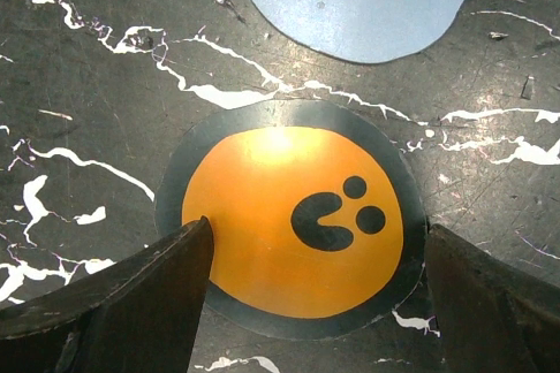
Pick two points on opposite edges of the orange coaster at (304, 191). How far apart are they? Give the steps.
Real span ≈ 8.7 cm
Edges: (225, 110), (366, 323)
Span in the image = √((366 − 225)² + (323 − 110)²) = 255 px
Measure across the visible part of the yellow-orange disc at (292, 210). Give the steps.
Real span ≈ 6.6 cm
Edges: (292, 126), (292, 317)
Span in the image = 317 − 126 = 191 px
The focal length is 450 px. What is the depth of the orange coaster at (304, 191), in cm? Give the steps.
Depth = focal length × real span / span in the image = 450 × 8.7 / 255 = 15.4 cm
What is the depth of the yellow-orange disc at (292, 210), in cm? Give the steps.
Depth = focal length × real span / span in the image = 450 × 6.6 / 191 = 15.5 cm
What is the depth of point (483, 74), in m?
0.145
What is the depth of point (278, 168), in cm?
14.8
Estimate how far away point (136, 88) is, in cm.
14.8
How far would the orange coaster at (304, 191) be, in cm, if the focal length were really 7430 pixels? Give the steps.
Depth = focal length × real span / span in the image = 7430 × 8.7 / 255 = 253.5 cm
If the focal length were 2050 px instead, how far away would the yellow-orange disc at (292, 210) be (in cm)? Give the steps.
Depth = focal length × real span / span in the image = 2050 × 6.6 / 191 = 70.8 cm
